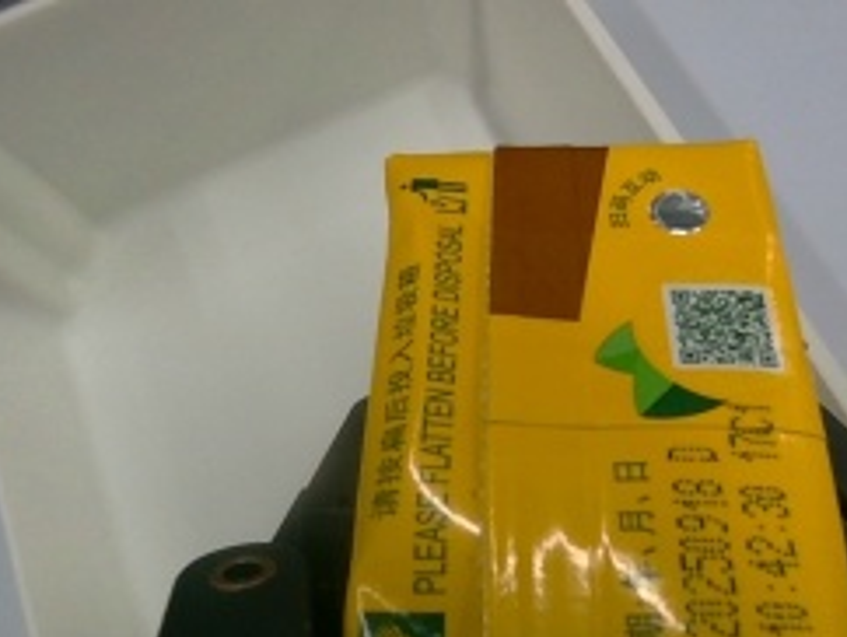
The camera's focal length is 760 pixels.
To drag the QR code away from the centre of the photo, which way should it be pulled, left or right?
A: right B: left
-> A
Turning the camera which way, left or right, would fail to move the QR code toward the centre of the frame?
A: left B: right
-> A
